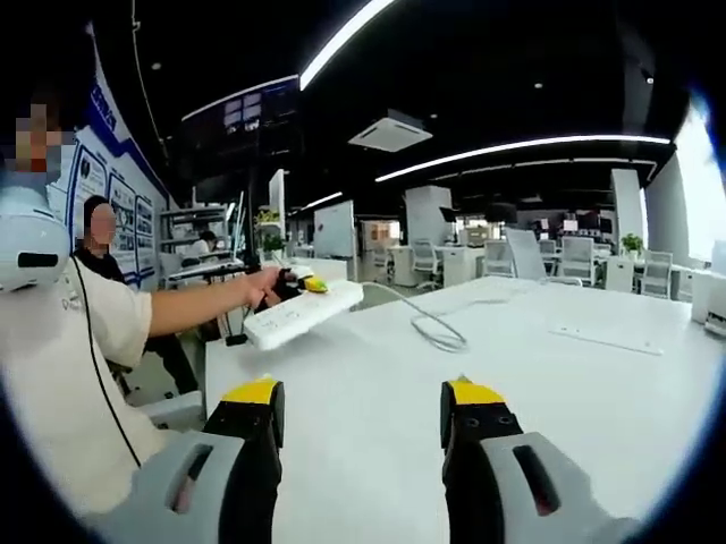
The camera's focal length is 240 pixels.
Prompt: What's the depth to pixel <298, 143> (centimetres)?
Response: About 72.6 cm.

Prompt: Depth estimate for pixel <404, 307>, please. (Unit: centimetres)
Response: Its depth is about 65.4 cm.

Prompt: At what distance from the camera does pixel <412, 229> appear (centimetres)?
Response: It's 610.8 cm away.

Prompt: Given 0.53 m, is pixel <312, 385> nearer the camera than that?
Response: Yes.

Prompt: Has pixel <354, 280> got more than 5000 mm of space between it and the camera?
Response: No.

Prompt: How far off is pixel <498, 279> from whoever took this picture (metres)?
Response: About 0.963 m from the camera.

